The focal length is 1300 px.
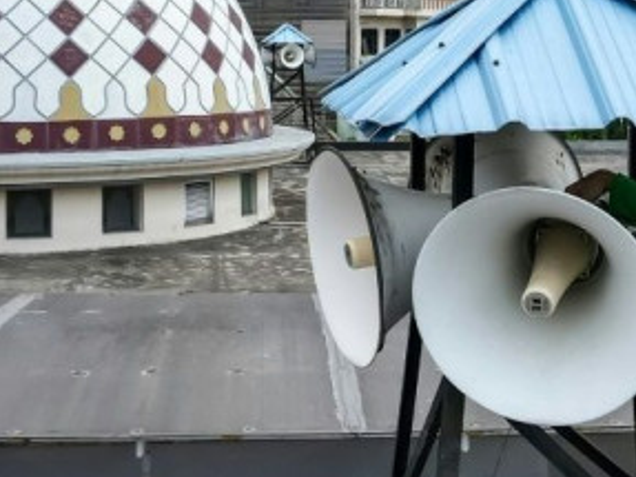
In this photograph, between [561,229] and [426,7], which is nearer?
[561,229]

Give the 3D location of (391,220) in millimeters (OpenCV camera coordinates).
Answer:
(250, -61, 4419)

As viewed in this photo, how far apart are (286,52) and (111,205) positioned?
532 inches

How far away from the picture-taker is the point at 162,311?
389 inches

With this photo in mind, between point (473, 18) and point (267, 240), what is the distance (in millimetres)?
12553

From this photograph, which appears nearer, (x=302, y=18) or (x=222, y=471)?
(x=222, y=471)

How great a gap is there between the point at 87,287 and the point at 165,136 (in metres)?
3.27

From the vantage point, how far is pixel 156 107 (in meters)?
16.5

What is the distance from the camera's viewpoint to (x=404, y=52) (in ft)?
15.6

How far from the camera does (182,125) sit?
1678 centimetres

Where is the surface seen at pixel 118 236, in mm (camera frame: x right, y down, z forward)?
(-2444, -29, 16202)

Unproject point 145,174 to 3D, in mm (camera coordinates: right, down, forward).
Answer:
(-2087, -781, 15938)

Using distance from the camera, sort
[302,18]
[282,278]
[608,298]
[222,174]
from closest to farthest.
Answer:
[608,298]
[282,278]
[222,174]
[302,18]

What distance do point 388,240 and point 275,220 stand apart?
45.6 feet

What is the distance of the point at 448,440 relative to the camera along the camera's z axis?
4294mm

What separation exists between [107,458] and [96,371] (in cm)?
80

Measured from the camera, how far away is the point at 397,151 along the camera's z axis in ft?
89.2

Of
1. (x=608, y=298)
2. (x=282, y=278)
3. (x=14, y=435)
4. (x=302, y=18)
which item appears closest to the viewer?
(x=608, y=298)

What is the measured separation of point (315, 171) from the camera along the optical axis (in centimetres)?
519

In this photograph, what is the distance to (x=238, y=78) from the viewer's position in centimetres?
1808

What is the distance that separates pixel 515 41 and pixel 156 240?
1256 cm

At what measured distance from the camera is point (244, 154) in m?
16.9
